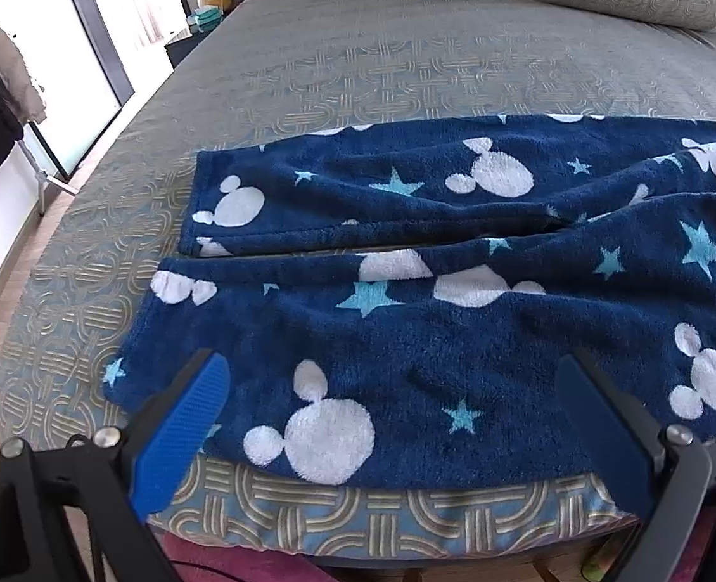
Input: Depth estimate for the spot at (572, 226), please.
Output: 26.7 centimeters.
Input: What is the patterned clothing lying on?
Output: A bed
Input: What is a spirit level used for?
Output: A spirit level is used to check whether a surface is level or upright.
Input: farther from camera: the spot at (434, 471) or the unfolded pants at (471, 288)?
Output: The unfolded pants at (471, 288).
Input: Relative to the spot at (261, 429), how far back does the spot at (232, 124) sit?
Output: 27.4 centimeters.
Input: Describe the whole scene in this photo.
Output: A pair of fuzzy dark blue pants with white mouse-head shapes and light blue stars is spread out on a bed. The bed has a grey cover with a woven geometric pattern. Two gripper fingers with blue pads reach in from the lower left and lower right.
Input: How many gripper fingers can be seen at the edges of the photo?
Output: There are two gripper fingers.
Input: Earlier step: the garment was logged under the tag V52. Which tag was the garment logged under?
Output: V52
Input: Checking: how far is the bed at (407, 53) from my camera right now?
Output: 57.1 centimeters.
